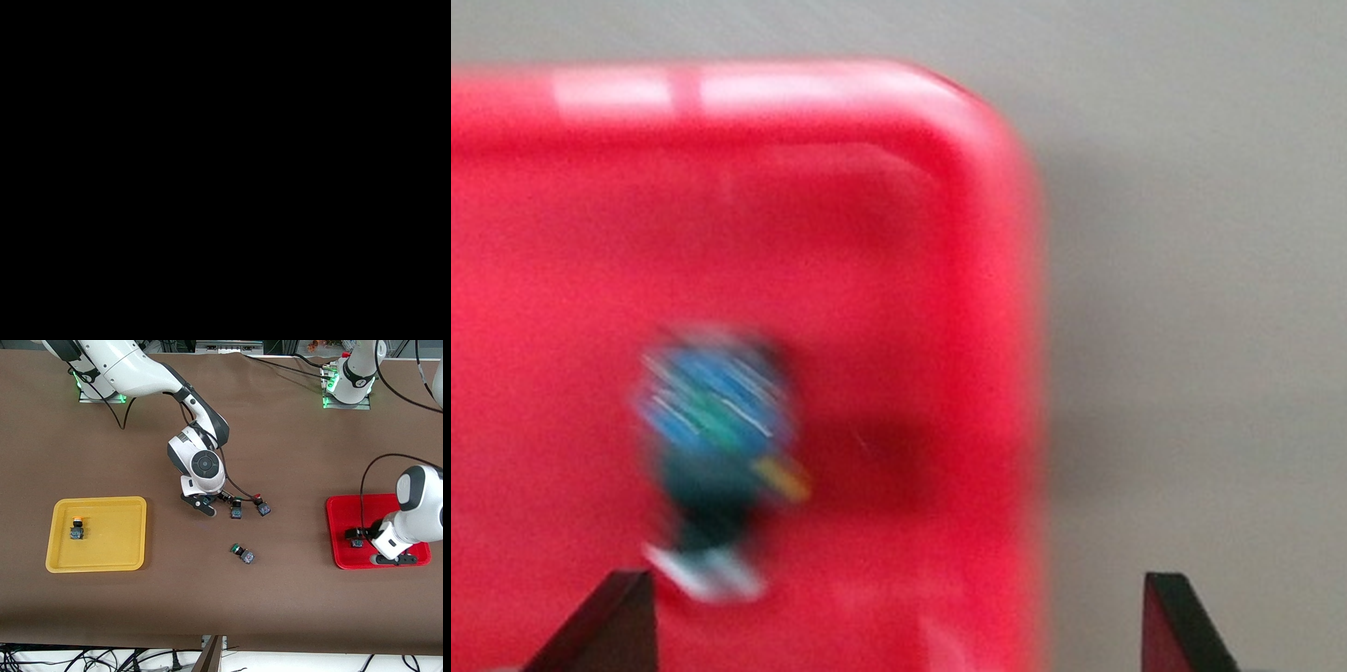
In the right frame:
Question: Which has more distance from the camera: the surface at 1242,260 or the red tray @ 970,180? Answer in a sentence.
Answer: Between the red tray @ 970,180 and the surface at 1242,260, the object deeper in the scene is the surface at 1242,260.

Question: Given the surface at 1175,605 and the red button @ 714,452, return the one closer to the camera. Answer in a sentence.
Answer: In the comparison between the surface at 1175,605 and the red button @ 714,452, the closer to the camera is the surface at 1175,605.

Question: What's the z-distance of the surface at 454,475 from the camera? Answer in a sentence.
Answer: The surface at 454,475 has a depth from the camera of 270 mm.

Question: From the camera's point of view, which is nearer: the surface at 1099,100 or the surface at 851,657? Answer in a sentence.
Answer: In the comparison between the surface at 1099,100 and the surface at 851,657, the closer to the camera is the surface at 1099,100.

Question: Give me the range from the camera to the surface at 1075,275. Answer in a sentence.
Answer: The image puts the surface at 1075,275 at a depth of 269 mm.

Question: What distance is the surface at 980,323 from the camera at? Tell me briefly.
Answer: The surface at 980,323 sits 241 mm from the camera.

